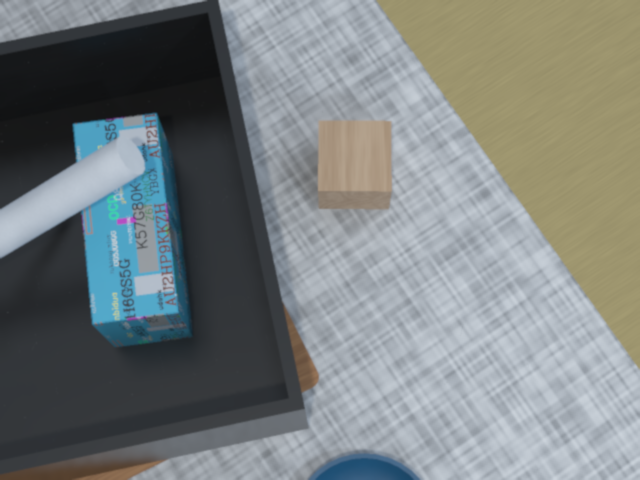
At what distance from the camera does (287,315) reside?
95.9 centimetres

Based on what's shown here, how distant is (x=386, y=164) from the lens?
36.71 inches

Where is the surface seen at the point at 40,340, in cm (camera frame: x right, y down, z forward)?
(-18.7, 6.7, 95.4)

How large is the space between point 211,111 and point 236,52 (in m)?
0.048

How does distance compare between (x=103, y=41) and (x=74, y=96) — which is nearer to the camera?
(x=103, y=41)

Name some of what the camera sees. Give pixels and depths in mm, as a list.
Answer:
- box [135, 241]: 873 mm

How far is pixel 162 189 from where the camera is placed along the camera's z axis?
2.887ft

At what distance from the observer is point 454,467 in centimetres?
93.6

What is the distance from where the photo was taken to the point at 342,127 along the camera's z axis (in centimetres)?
93.8

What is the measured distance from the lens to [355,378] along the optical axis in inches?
37.38

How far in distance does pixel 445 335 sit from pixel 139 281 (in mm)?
217

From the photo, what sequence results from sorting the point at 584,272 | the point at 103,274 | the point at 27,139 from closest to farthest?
the point at 103,274 < the point at 27,139 < the point at 584,272

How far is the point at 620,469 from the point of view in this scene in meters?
0.934

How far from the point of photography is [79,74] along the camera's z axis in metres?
0.935

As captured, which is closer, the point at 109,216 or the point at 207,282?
the point at 109,216

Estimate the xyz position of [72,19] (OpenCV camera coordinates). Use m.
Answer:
(-0.175, -0.156, 1.009)

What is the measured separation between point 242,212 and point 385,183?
0.349ft

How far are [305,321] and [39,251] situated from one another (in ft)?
0.613
